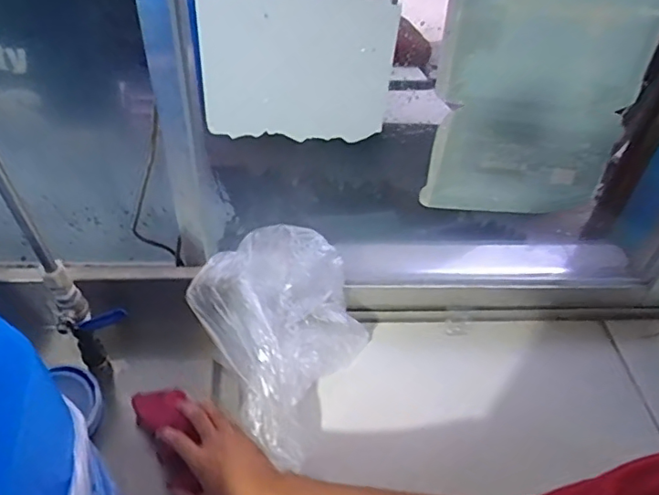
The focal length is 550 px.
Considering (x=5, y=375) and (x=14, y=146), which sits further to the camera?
(x=14, y=146)

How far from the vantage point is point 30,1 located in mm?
1170

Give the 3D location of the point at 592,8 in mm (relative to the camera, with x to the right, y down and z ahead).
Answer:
(268, -242, 555)

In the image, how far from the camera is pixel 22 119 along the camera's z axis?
133.6cm

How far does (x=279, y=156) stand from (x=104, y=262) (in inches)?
13.76

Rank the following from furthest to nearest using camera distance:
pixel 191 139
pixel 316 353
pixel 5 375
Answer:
pixel 316 353 > pixel 191 139 > pixel 5 375

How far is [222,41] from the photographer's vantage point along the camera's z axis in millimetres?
568

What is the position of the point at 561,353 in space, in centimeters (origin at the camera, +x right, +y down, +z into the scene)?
(37.9, 17.3, 89.1)

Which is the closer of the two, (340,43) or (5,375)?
(5,375)

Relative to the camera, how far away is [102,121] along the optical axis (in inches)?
54.74

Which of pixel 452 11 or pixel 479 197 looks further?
pixel 479 197

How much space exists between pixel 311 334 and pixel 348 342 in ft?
0.208

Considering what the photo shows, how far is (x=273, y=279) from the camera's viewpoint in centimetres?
73.1

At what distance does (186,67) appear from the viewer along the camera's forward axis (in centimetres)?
59.1

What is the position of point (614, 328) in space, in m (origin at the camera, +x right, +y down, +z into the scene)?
(0.485, 0.137, 0.929)

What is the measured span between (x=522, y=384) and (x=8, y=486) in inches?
30.23

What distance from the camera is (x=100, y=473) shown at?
1.532 feet

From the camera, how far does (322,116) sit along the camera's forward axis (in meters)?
0.643

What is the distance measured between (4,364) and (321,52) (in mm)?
419

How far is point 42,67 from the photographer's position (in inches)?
49.85

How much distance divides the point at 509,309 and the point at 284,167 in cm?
42.8

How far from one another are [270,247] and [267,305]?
0.094m

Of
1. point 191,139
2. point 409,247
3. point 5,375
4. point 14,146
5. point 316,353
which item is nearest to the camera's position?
point 5,375
